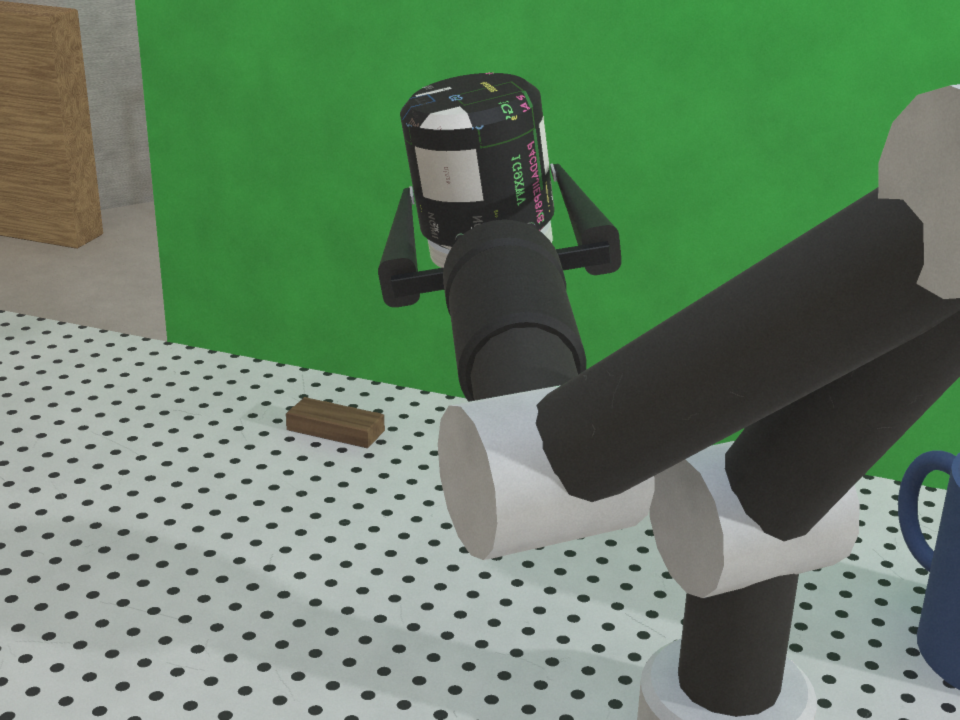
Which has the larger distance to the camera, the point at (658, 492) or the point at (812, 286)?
point at (658, 492)
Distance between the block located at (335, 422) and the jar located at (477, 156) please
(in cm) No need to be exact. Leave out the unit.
20
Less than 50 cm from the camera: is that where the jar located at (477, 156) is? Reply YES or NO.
NO.
